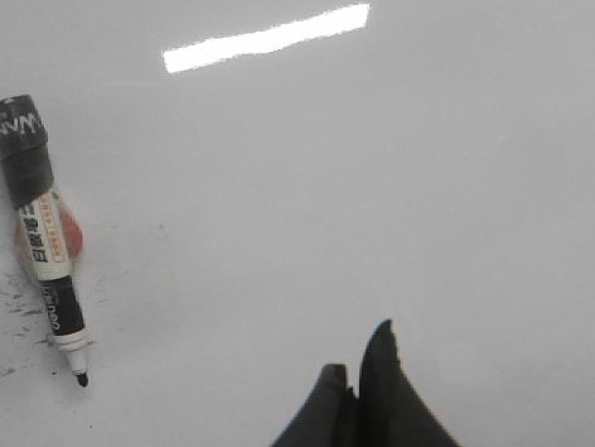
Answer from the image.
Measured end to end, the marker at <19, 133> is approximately 5.4 inches.
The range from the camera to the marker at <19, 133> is 10.5 inches.
